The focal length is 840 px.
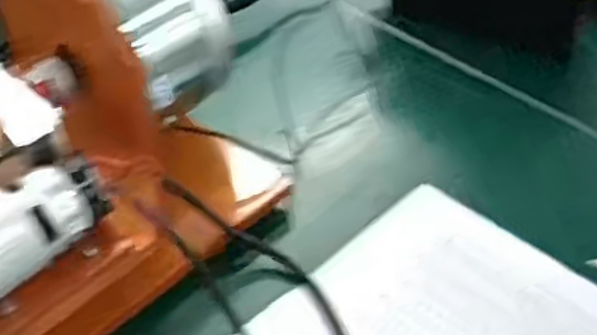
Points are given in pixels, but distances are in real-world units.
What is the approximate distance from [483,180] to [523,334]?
24.3 cm

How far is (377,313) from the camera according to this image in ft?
1.52

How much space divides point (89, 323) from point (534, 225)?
0.38m

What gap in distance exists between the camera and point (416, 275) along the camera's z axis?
18.85 inches

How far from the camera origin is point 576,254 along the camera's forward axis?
64.4 cm

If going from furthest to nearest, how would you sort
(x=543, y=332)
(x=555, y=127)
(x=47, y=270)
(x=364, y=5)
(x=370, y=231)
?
(x=364, y=5)
(x=555, y=127)
(x=370, y=231)
(x=543, y=332)
(x=47, y=270)

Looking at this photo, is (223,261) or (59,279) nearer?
(59,279)

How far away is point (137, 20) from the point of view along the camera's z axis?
46.0 cm

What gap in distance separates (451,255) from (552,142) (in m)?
0.17

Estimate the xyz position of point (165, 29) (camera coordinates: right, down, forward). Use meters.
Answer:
(-0.075, -0.077, 0.467)

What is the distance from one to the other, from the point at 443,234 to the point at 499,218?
0.639 ft

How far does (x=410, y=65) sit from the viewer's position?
0.69 meters

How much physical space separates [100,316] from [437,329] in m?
0.18

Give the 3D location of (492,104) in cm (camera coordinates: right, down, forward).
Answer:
(14.5, -4.7, 64.7)

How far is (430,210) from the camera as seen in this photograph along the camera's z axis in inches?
20.52

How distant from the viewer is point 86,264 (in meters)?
0.41

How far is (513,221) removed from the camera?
676mm

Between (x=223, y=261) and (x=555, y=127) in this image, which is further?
(x=555, y=127)

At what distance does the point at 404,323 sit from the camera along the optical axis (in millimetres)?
459

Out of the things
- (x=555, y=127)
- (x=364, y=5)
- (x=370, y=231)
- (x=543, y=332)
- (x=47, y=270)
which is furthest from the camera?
(x=364, y=5)

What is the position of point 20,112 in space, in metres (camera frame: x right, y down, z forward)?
(-0.142, -0.028, 0.417)

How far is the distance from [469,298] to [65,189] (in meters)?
0.23

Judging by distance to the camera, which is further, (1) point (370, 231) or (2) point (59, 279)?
(1) point (370, 231)
